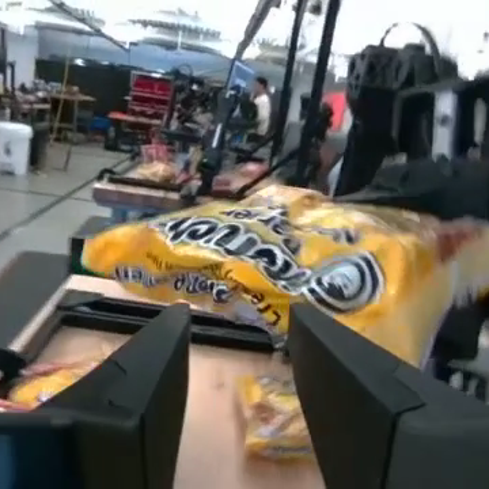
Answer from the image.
[request] Determine the left-right offset of the yellow noodle packet at (385, 265) from the fingertips. Say it as you would aloud.
[reply] Right five centimetres
[request] remaining end effector advance to the yellow noodle packet at (385, 265)? Say it as you would aloud.
[reply] Four centimetres
